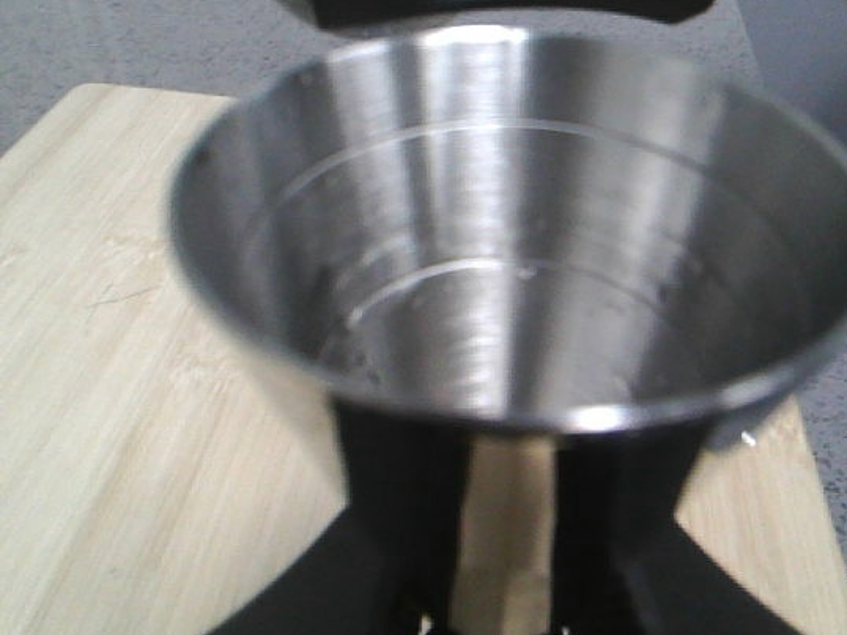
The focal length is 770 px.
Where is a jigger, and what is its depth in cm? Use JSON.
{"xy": [520, 267], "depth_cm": 12.5}
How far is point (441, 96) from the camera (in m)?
0.109
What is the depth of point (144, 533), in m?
0.186
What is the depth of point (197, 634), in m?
0.170
